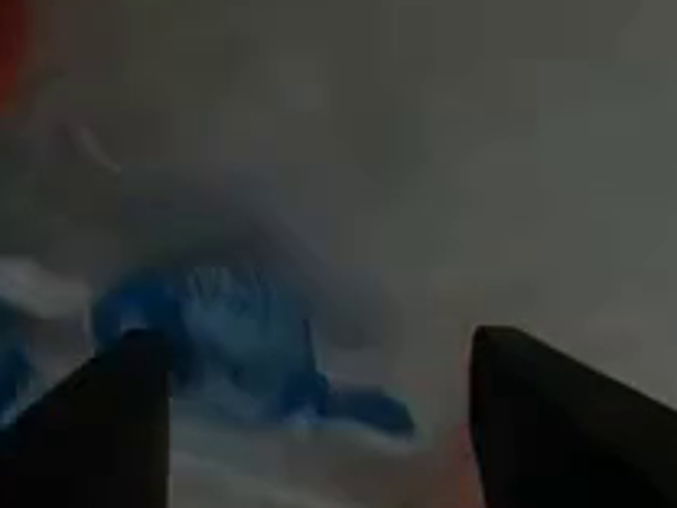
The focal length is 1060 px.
The camera is separated from point [14, 105] by 112 mm.
The real-world distance between point [580, 310] and point [14, 105] is approximately 77 mm.
Of point [69, 43] and point [580, 310], the camera is farther from point [580, 310].
The Euclidean distance from point [86, 118] to point [99, 493] measures 54 mm.
